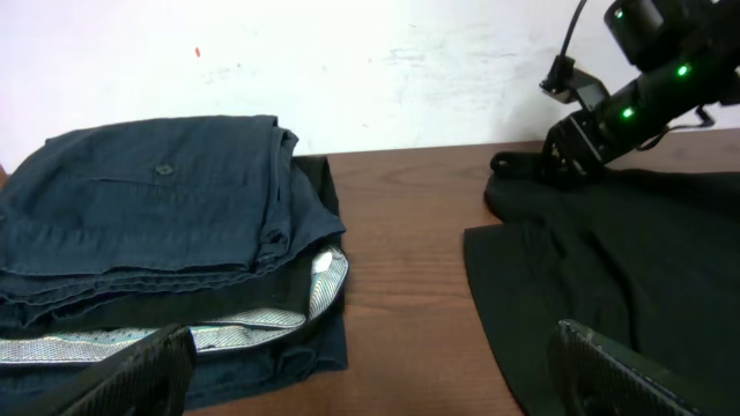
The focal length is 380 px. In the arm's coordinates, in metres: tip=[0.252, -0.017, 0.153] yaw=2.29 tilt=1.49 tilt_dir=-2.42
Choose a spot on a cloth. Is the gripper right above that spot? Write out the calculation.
Cloth: at (153, 209)
Where the gripper would land: below the image
Error right in the image ≈ -0.175 m
Error up in the image ≈ 0.185 m
Image right, in the arm's axes = (cos(yaw), sin(yaw)) = (cos(2.29), sin(2.29)) = (-0.659, 0.752)
Image up, in the arm's axes = (-sin(yaw), cos(yaw)) = (-0.752, -0.659)
Move = error right · image right + error up · image up = -0.175 · (-0.659, 0.752) + 0.185 · (-0.752, -0.659) = (-0.024, -0.254) m
Goal = tip + move = (0.252, -0.017) + (-0.024, -0.254) = (0.228, -0.271) m
Distance to move = √((-0.024)² + (-0.254)²) = 0.255 m
Lined up (within 0.02 m)? 0.255 ≥ 0.02, so no
